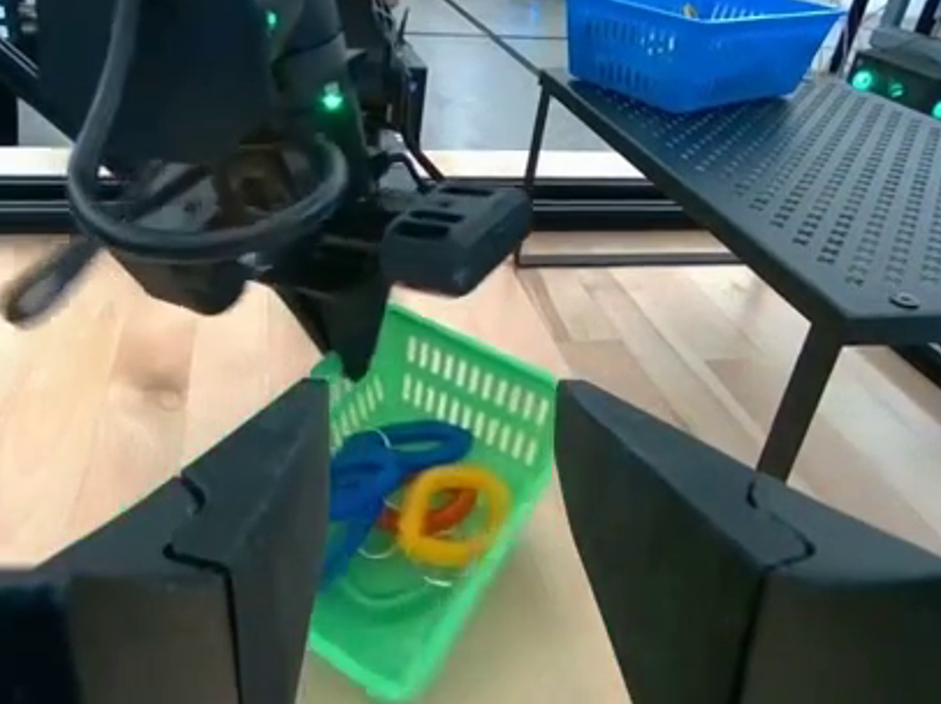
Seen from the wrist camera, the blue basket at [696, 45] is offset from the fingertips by 17 cm right.
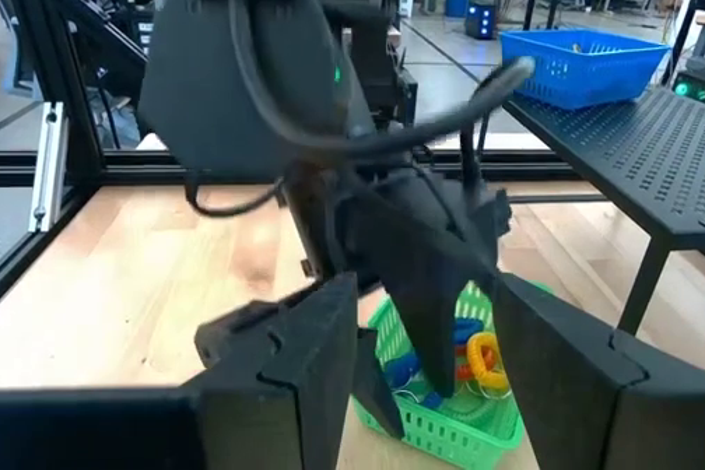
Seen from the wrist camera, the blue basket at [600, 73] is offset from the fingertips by 19 cm right.
